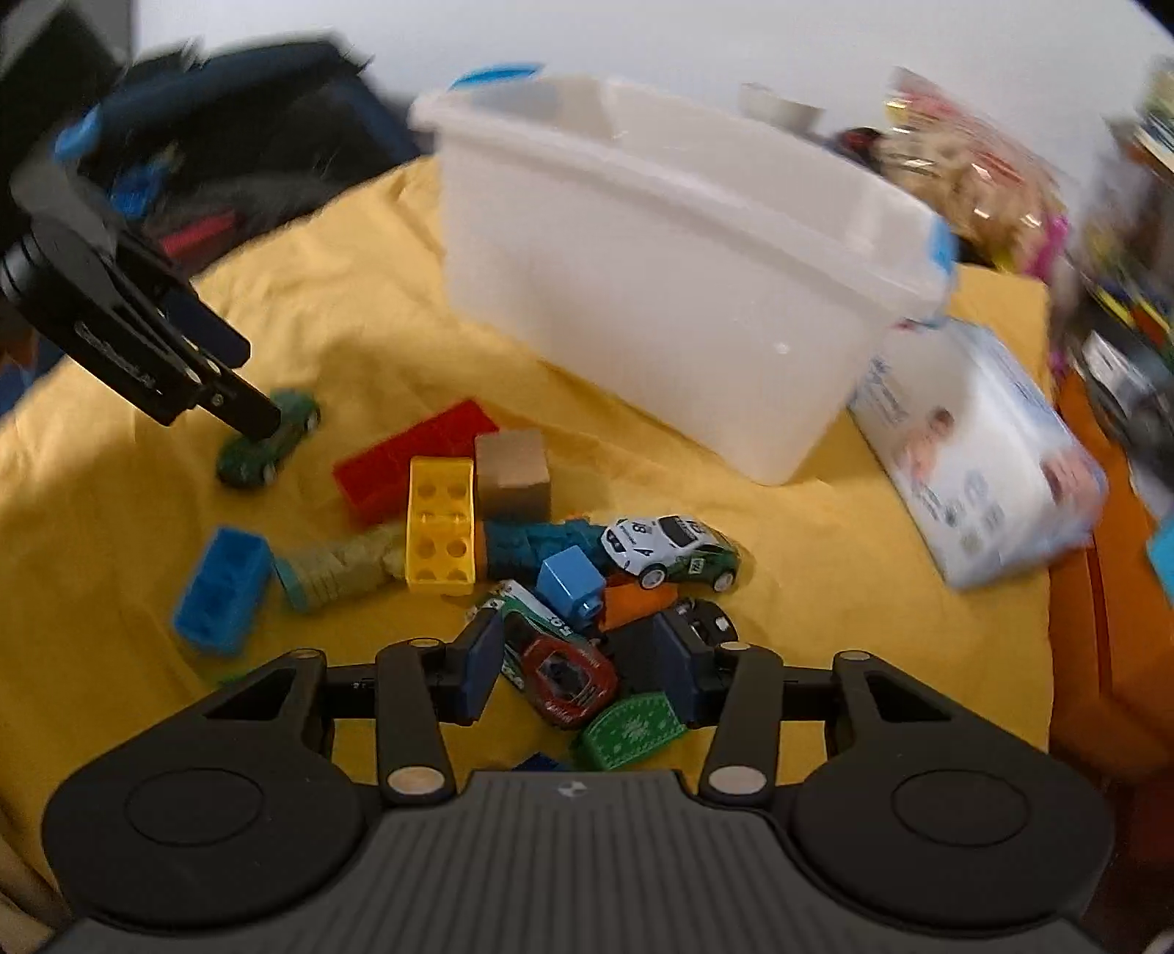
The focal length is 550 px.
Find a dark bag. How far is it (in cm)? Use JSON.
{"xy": [243, 162], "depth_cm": 70.6}
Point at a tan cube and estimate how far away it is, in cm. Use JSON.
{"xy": [512, 474], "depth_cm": 21.7}
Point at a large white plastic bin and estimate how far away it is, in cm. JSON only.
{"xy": [676, 265], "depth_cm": 21.7}
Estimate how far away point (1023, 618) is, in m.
0.23
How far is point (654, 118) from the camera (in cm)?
31.3
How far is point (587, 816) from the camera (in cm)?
5.2
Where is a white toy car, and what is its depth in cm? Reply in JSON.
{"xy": [672, 551], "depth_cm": 20.3}
